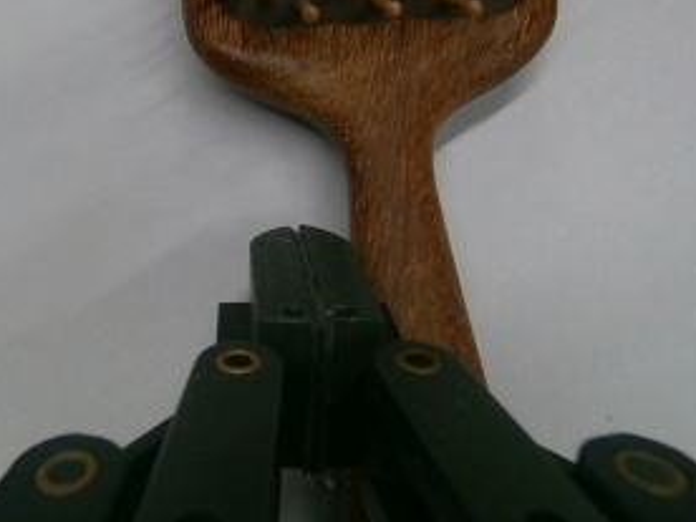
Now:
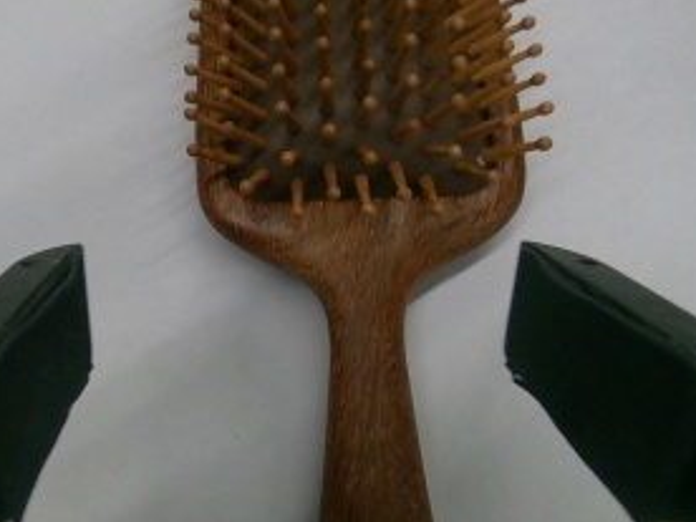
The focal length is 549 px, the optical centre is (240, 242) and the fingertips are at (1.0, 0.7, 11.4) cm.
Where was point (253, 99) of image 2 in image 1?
out of view
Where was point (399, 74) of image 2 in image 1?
out of view
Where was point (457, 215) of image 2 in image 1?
[487, 36]
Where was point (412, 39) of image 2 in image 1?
out of view
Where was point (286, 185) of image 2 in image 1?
[290, 5]
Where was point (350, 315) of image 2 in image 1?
[372, 144]
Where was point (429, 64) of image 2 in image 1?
out of view
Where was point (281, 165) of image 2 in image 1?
out of view
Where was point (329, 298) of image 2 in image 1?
[345, 129]
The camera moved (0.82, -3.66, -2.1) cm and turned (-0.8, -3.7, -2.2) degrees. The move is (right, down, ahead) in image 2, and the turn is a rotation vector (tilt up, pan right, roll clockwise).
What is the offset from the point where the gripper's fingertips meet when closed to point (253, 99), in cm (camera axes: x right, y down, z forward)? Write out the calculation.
Match in image 1: out of view, so can't triangulate
Estimated depth ≈ 13.7 cm
Right of the camera = (x − centre x) × depth / focal length = (253 − 240) × 13.7 / 549 = 0.3 cm
Down from the camera = (y − centre y) × depth / focal length = (99 − 242) × 13.7 / 549 = -3.6 cm
From the fingertips = (right, down, depth) − fingertips = (0.3, -3.6, 13.7) − (1.0, 0.7, 11.4) = (-0.7, -4.3, 2.3) cm
If I closed now, would that point be between the fingertips? no
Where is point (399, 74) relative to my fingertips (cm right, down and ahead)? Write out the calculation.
Match in image 1: out of view, so can't triangulate
Estimated depth ≈ 13.2 cm
Right of the camera = (x − centre x) × depth / focal length = (399 − 240) × 13.2 / 549 = 3.8 cm
Down from the camera = (y − centre y) × depth / focal length = (74 − 242) × 13.2 / 549 = -4.0 cm
From the fingertips = (right, down, depth) − fingertips = (3.8, -4.0, 13.2) − (1.0, 0.7, 11.4) = (2.8, -4.7, 1.8) cm
If I closed now, would that point be between the fingertips? no
